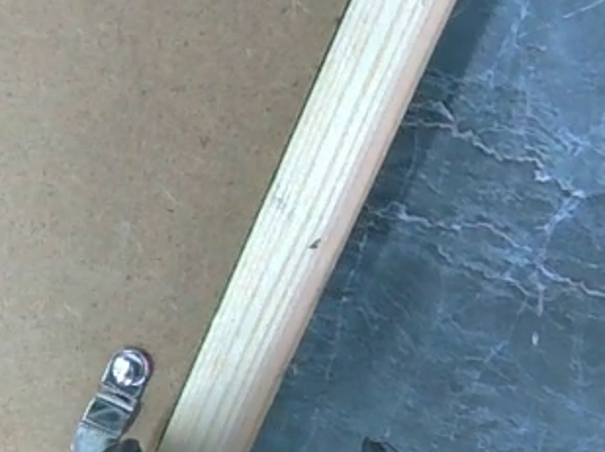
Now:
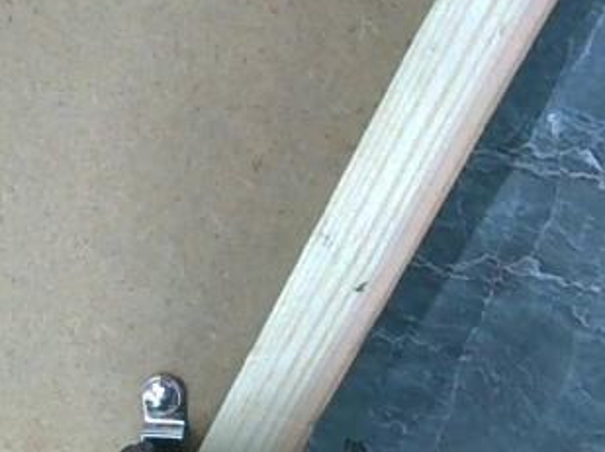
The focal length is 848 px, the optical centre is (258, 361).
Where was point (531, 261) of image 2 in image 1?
[398, 205]
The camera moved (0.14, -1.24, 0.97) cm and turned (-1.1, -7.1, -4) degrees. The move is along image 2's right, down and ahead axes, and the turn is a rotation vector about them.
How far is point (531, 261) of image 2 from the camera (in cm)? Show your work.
Match in image 1: (398, 205)
Lens distortion: small
Corrected for the turn = (398, 205) rotated by (1.1, 7.1, 4) degrees = (521, 197)
Parallax in y = 197 − 261 = -64 px
Pixels from centre = 197 − 361 = -164 px
Depth = (focal length × move down − pixels from centre × move ahead) ÷ parallax = (848 × (-1.24) − (-164) × 0.97) ÷ (-64) = (-1051.52 − (-159.08)) ÷ (-64) = -892.44 ÷ (-64) = 13.9 cm
